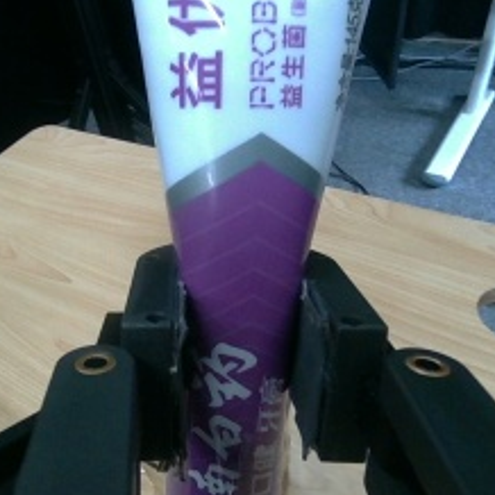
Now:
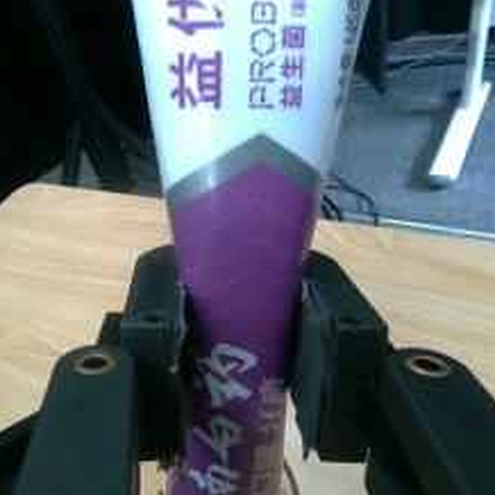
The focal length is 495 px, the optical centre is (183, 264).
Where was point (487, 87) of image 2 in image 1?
[491, 96]
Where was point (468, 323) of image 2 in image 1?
[445, 286]
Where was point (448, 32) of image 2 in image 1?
[461, 37]
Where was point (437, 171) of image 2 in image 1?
[433, 170]
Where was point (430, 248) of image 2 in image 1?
[419, 220]
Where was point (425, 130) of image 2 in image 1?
[427, 130]
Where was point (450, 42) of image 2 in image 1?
[462, 46]
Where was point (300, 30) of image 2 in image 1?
moved
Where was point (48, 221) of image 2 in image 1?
[64, 161]
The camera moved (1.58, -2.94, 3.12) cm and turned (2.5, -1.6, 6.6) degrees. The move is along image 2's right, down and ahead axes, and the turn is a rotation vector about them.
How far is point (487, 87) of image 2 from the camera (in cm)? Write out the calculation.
Match in image 1: (491, 96)
Lens distortion: small
Without the rotation = (491, 96) rotated by (-2.5, 1.6, -6.6) degrees = (485, 82)
Disparity in y = 82 - 87 = -5 px, too small to triangulate
Depth by eye ≈ 150.0 cm
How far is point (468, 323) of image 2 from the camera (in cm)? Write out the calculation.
Match in image 1: (445, 286)
Lens distortion: small
Without the rotation = (445, 286) rotated by (-2.5, 1.6, -6.6) degrees = (465, 277)
Disparity in y = 277 - 323 = -46 px
Pixels from centre = 277 - 264 = 13 px
Depth = (focal length · move down - pixels from centre · move ahead) / disparity = (495 · (-2.94) - 13 · 3.12) / (-46) = (-1455.3 - 40.56) / (-46) = -1495.86 / (-46) = 32.5 cm
